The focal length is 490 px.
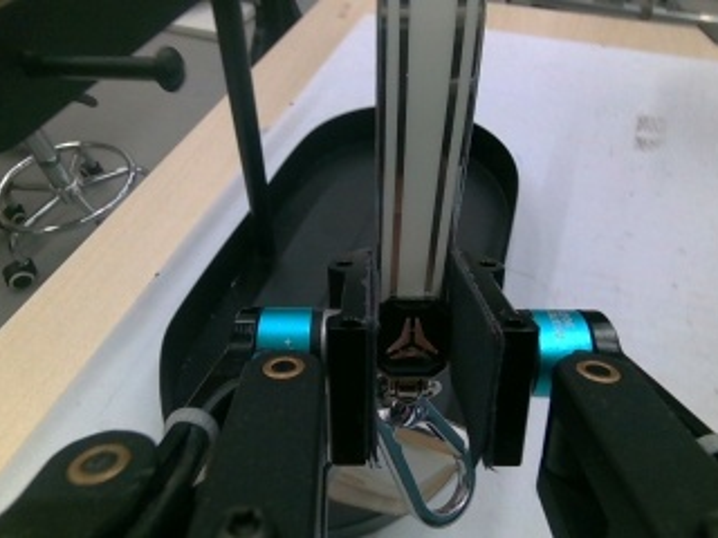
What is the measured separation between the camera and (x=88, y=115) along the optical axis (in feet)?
5.042

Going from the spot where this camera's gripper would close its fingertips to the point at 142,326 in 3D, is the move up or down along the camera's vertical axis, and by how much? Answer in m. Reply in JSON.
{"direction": "down", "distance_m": 0.027}

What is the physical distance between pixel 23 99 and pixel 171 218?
26.0 centimetres

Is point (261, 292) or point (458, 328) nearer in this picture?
point (458, 328)

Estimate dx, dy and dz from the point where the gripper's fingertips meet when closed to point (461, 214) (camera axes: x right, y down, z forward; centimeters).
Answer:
(5.9, -4.4, 22.1)

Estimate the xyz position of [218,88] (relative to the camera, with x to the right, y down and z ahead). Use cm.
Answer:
(-47.2, -60.9, 163.0)

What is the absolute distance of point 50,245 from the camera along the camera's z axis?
3.848 feet

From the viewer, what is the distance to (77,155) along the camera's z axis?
1.236 m

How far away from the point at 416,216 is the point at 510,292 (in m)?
0.223

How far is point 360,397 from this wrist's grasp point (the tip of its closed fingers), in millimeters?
39

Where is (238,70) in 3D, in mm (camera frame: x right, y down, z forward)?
(-53, -87, 213)

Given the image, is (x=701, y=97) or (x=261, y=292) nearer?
(x=261, y=292)

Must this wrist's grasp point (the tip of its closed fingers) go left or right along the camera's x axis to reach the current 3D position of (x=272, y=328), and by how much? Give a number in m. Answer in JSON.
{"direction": "left", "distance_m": 0.026}

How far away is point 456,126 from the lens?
0.075 metres

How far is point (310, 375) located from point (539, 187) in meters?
0.324

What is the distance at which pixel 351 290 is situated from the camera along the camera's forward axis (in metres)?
0.083

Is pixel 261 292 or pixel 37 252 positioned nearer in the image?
pixel 261 292

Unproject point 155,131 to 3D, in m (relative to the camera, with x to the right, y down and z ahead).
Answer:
(-0.619, -0.421, 1.476)

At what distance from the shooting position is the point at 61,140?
1439 millimetres

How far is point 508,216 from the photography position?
321 millimetres

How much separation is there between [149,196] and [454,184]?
0.351 meters

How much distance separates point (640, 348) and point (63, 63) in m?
0.284

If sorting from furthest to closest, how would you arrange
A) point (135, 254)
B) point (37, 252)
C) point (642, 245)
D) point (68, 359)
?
1. point (37, 252)
2. point (135, 254)
3. point (642, 245)
4. point (68, 359)

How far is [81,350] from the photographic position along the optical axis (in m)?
0.288

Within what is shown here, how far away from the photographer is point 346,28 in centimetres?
55.7

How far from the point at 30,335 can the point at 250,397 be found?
0.304 metres

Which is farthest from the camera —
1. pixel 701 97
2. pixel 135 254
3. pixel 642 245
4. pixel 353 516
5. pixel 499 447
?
pixel 701 97
